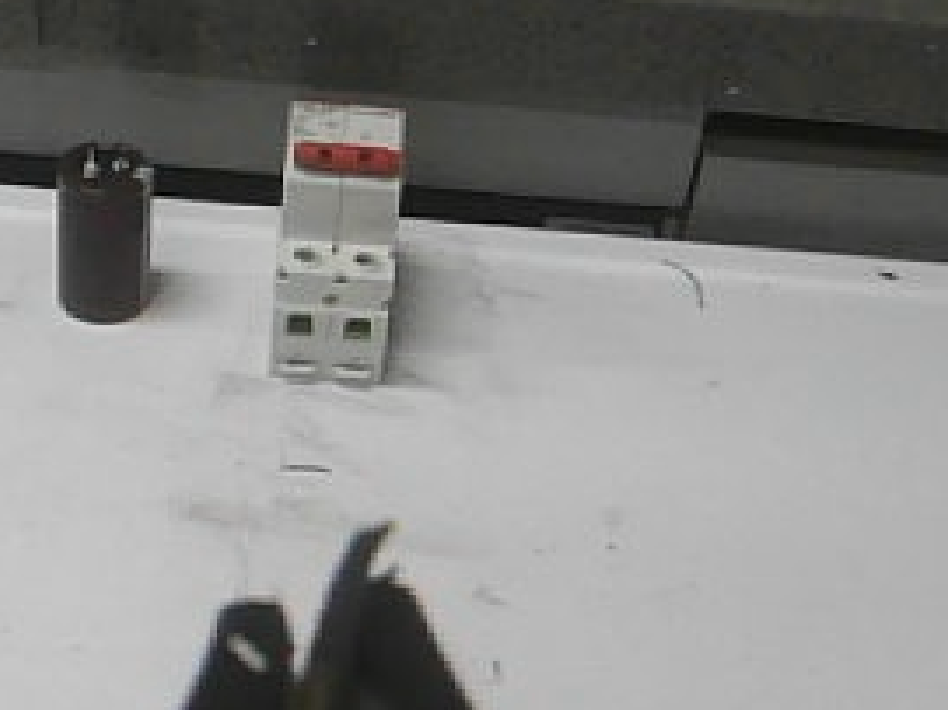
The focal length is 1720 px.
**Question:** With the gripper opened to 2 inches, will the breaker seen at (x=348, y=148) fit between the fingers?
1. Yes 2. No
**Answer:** 1

